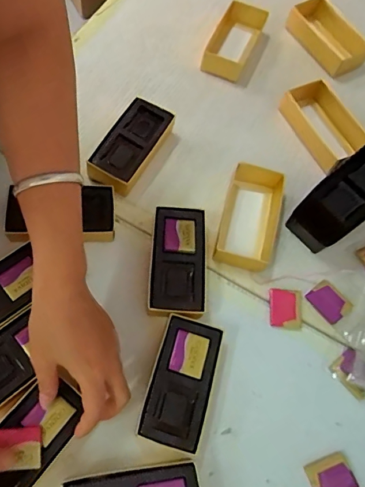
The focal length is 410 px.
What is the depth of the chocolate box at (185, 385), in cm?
38.5
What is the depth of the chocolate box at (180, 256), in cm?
42.8
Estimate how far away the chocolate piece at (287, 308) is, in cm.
42.7
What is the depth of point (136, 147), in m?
0.46
